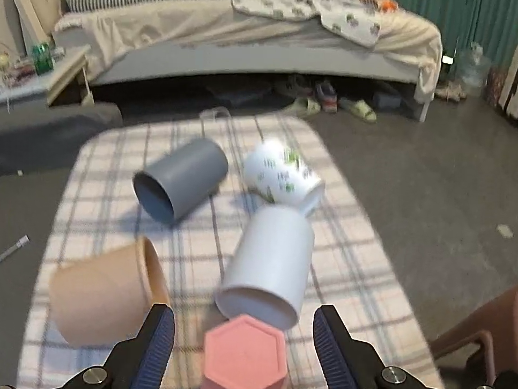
Between the grey cup seen at (178, 182) and the white patterned cup seen at (276, 172), which has the larger pixel column number, counting from the image's left edge: the white patterned cup seen at (276, 172) or the grey cup seen at (178, 182)? the white patterned cup
A time-of-flight sensor at the camera times light round trips. Which gives the longer round trip: the grey cup seen at (178, 182) or the tan cup seen at (101, 298)? the grey cup
Which side of the tan cup seen at (101, 298), left or right from the camera's view, can a gripper come in from sideways with no risk of bumping the white patterned cup seen at (276, 172)? left
Would an on-camera flash light the pink hexagonal cup seen at (244, 351) more strongly than the grey cup seen at (178, 182)? yes
If the robot grabbed the tan cup seen at (101, 298) when it meant to grab the pink hexagonal cup seen at (244, 351), did it err to the right or left? left
If the photo were flipped vertically, which side would the grey cup seen at (178, 182) be on, right or left? left
